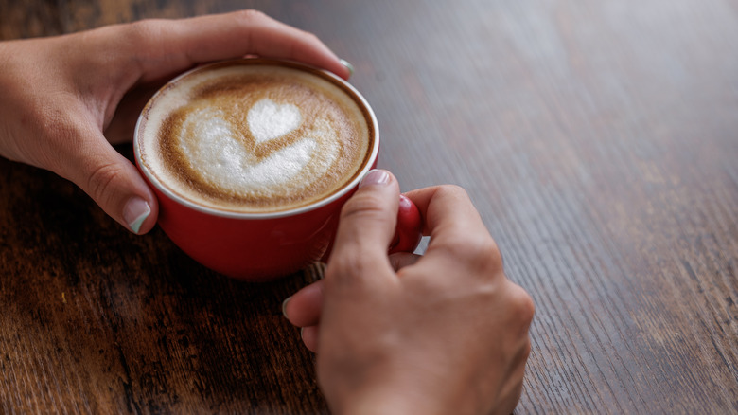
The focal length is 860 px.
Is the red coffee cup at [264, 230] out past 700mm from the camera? No
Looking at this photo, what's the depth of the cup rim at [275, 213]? It's about 320mm away.
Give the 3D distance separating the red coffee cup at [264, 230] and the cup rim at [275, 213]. They're about 10mm apart.
